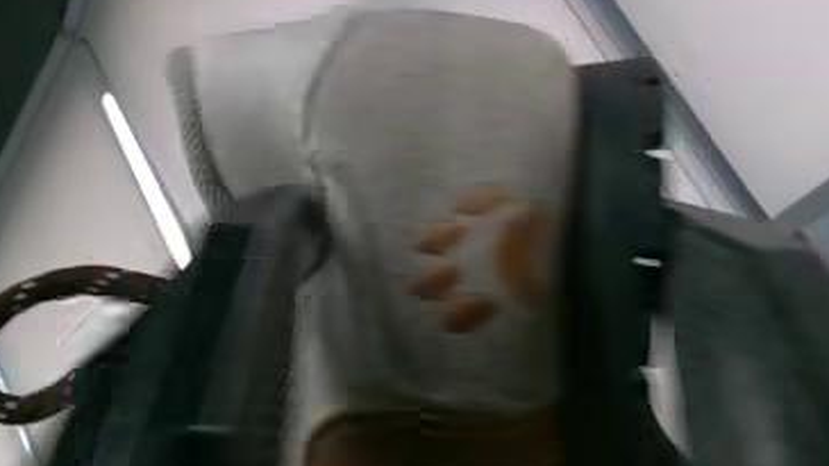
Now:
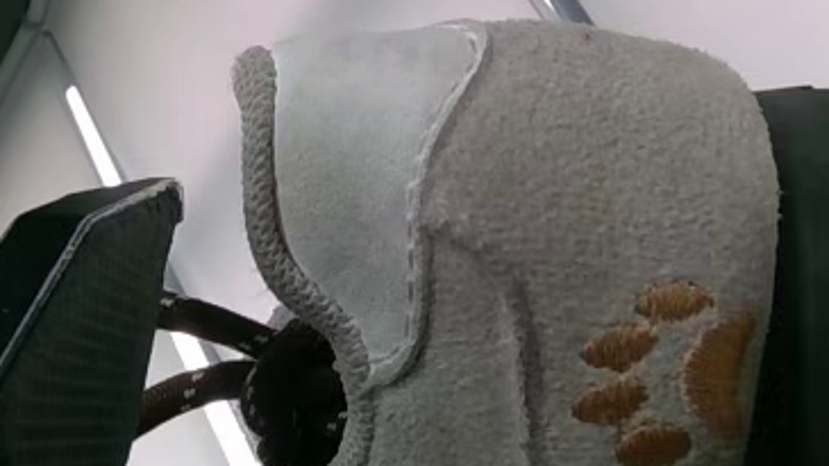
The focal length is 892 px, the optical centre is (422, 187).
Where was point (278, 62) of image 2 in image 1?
moved
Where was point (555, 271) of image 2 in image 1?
moved
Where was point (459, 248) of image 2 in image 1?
moved
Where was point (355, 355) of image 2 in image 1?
moved
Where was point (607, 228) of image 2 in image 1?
moved
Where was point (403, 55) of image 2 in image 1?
moved
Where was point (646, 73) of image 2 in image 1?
moved
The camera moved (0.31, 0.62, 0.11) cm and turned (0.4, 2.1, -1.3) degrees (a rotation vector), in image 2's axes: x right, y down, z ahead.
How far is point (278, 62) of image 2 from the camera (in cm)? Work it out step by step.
Same point in image 1: it moved, so can't triangulate
Depth by eye ≈ 10.6 cm
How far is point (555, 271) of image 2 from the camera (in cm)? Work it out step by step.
Same point in image 1: it moved, so can't triangulate
Depth by eye ≈ 8.2 cm
